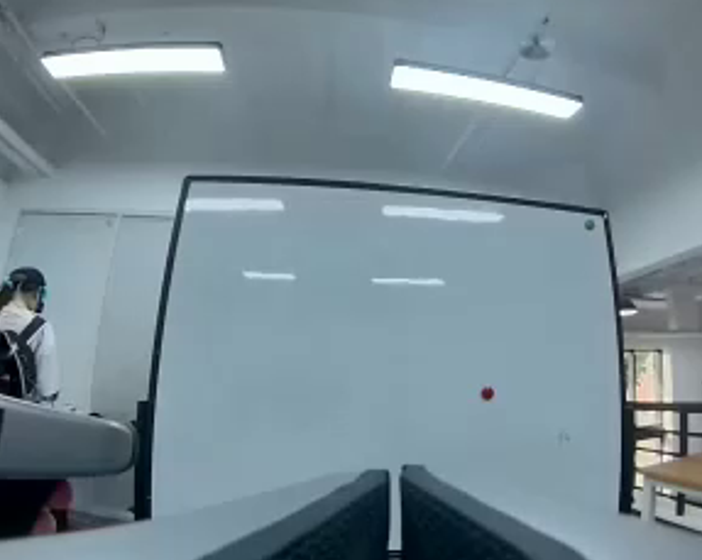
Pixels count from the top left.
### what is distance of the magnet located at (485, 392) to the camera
0.79 m.

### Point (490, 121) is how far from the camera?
3.02 m.

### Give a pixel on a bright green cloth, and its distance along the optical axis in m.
Not in the image.

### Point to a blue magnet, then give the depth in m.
No blue magnet visible.

